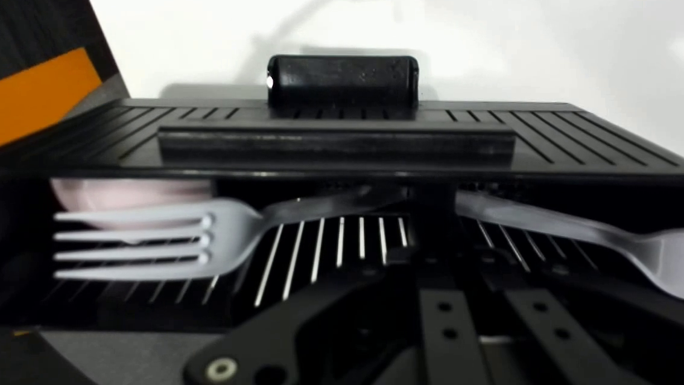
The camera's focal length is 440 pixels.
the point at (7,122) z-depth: 0.995m
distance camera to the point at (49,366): 1.178m
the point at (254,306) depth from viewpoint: 0.163m
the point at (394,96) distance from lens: 0.224m
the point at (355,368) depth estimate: 0.116m
